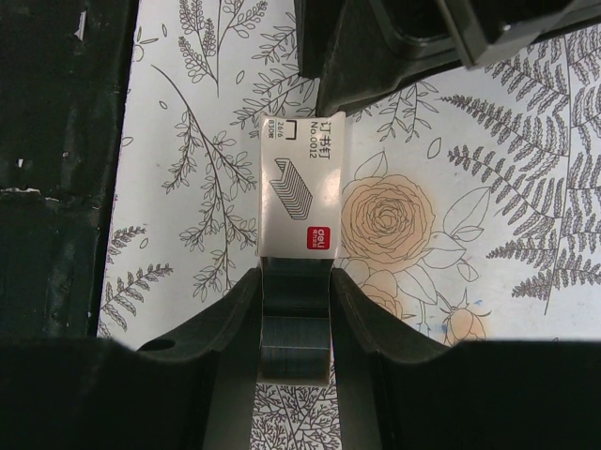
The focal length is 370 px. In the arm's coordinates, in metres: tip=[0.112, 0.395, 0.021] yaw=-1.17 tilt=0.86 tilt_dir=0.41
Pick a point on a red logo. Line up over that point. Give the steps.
Red logo: at (317, 234)
Going straight down, the gripper lands at: (297, 276)
Error right in the picture ≈ 0.007 m
Error up in the picture ≈ 0.017 m
Picture right, in the arm's axes = (cos(yaw), sin(yaw)) = (cos(-1.17), sin(-1.17)) = (0.390, -0.921)
Picture up, in the arm's axes = (-sin(yaw), cos(yaw)) = (0.921, 0.390)
Move = error right × picture right + error up × picture up = 0.007 × (0.390, -0.921) + 0.017 × (0.921, 0.390) = (0.018, 0.000) m
Goal = tip + move = (0.112, 0.395) + (0.018, 0.000) = (0.130, 0.395) m
Distance to move = √(0.018² + 0.000²) = 0.018 m
Lined up already (within 0.02 m)? 0.018 < 0.02, so yes
